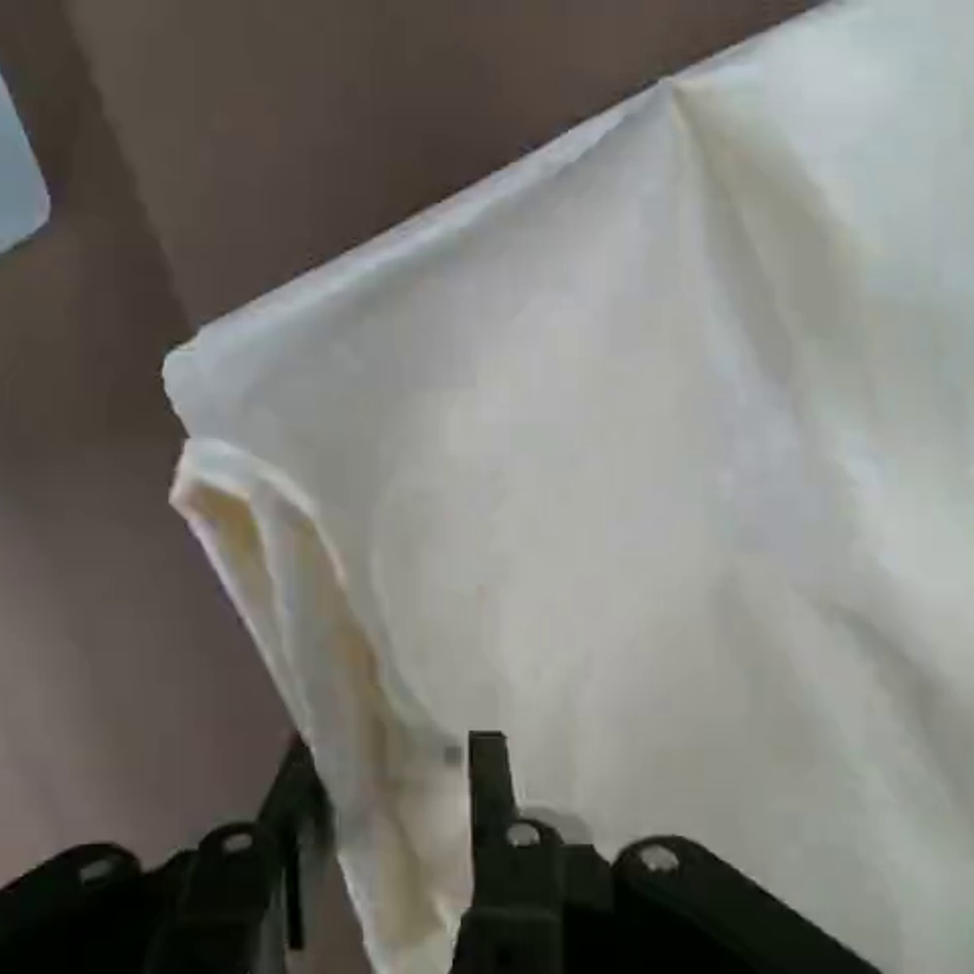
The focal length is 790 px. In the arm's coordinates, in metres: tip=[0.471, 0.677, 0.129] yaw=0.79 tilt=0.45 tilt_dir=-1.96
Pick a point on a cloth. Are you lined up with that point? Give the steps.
Cloth: at (668, 465)
Going straight down, the gripper lands at: (558, 574)
Offset right in the image ≈ 0.030 m
Offset up in the image ≈ 0.037 m
Image right, in the arm's axes = (cos(yaw), sin(yaw)) = (cos(0.79), sin(0.79)) = (0.704, 0.710)
Image up, in the arm's axes = (-sin(yaw), cos(yaw)) = (-0.710, 0.704)
Move = offset right × image right + offset up × image up = 0.030 × (0.704, 0.710) + 0.037 × (-0.710, 0.704) = (-0.005, 0.047) m
New position = tip + move = (0.471, 0.677) + (-0.005, 0.047) = (0.466, 0.724) m
Distance to move = √((-0.005)² + 0.047²) = 0.047 m
Lined up (within 0.02 m)? 0.047 ≥ 0.02, so no
